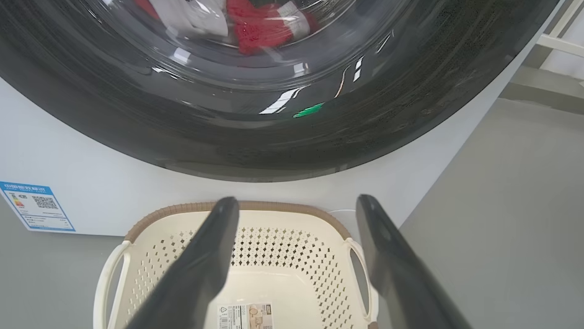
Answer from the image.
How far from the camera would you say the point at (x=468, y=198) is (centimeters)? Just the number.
74.2

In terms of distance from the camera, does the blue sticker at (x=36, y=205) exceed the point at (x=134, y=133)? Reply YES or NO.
YES

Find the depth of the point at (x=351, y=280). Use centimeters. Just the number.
39.8

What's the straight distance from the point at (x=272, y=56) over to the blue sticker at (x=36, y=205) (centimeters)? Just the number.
39.9

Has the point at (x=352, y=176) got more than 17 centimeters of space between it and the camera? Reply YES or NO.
YES

